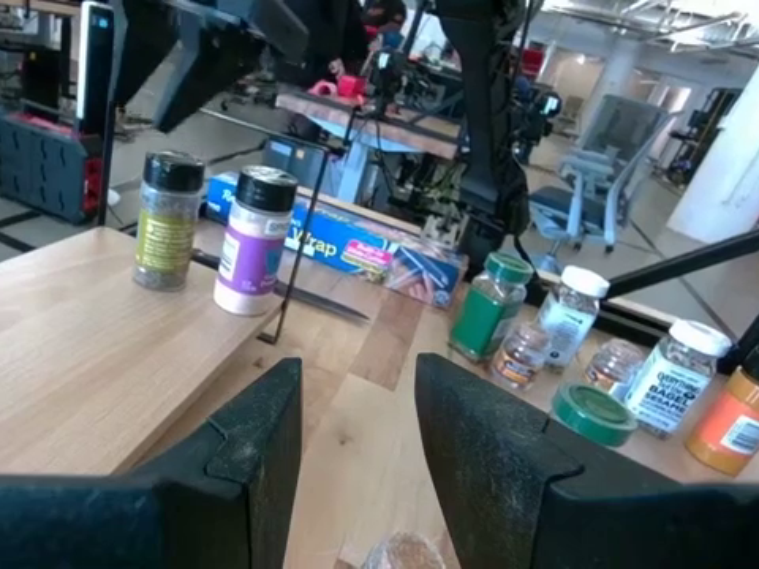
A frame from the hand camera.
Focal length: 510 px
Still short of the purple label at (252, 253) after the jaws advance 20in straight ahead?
no

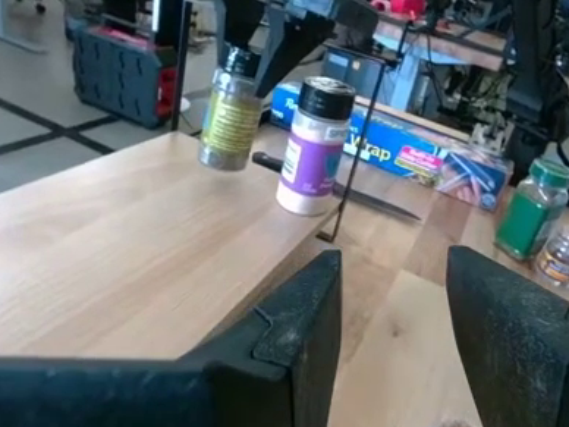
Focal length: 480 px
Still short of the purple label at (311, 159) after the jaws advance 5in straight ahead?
yes

